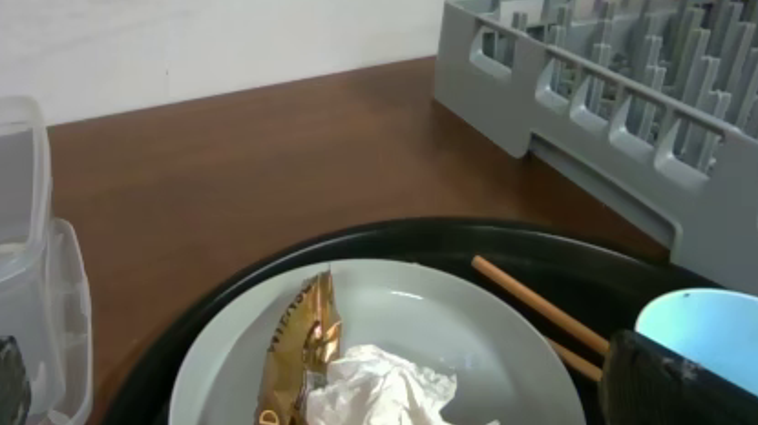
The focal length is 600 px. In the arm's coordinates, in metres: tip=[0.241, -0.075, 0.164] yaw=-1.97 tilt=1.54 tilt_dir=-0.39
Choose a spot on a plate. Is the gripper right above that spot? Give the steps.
Plate: at (446, 329)
Spot straight below the gripper: below the image
Gap right in the image ~ 0.067 m
Gap up in the image ~ 0.176 m
Image right, in the arm's axes = (cos(yaw), sin(yaw)) = (cos(-1.97), sin(-1.97)) = (-0.389, -0.921)
Image up, in the arm's axes = (-sin(yaw), cos(yaw)) = (0.921, -0.389)
Move = gap right * image right + gap up * image up = 0.067 * (-0.389, -0.921) + 0.176 * (0.921, -0.389) = (0.136, -0.130) m
Goal = tip + move = (0.241, -0.075) + (0.136, -0.130) = (0.377, -0.205) m
Length of the move = sqrt(0.136**2 + (-0.130)**2) = 0.188 m
Lined up (within 0.02 m)? 0.188 >= 0.02, so no
